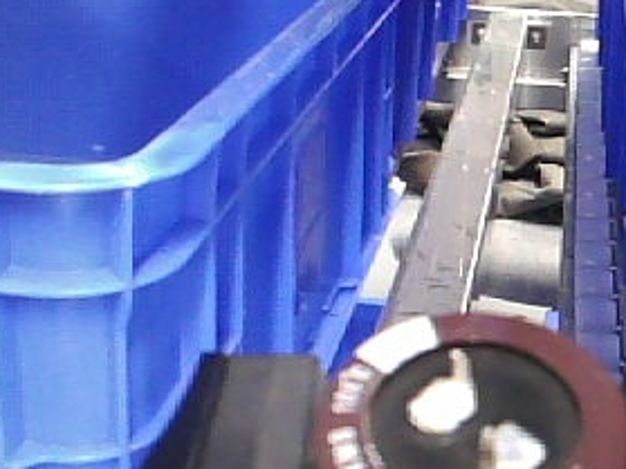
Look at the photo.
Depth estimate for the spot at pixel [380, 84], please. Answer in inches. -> 21.1 inches.
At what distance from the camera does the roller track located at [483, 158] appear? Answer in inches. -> 26.0 inches.
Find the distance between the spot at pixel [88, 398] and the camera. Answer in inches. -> 11.4 inches.
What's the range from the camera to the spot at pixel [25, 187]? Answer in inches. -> 10.1 inches.
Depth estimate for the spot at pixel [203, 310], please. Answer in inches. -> 12.6 inches.
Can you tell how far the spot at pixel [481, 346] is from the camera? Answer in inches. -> 4.2 inches.
